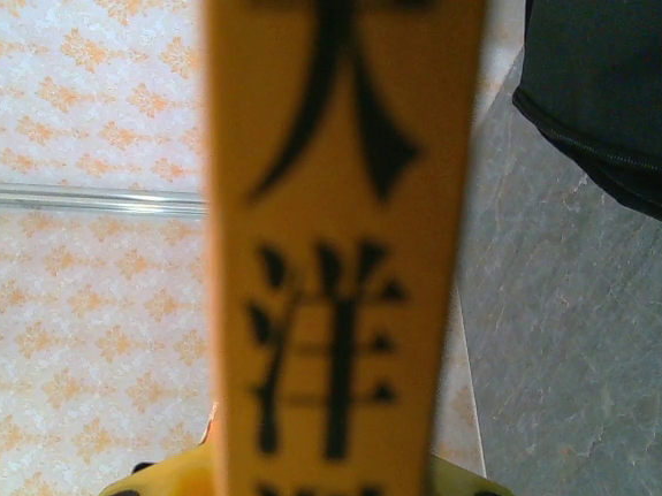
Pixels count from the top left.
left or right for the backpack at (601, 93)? right
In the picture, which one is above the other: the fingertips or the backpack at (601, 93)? the backpack at (601, 93)
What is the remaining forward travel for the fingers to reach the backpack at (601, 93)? 0.181 m
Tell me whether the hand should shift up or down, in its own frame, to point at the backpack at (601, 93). up
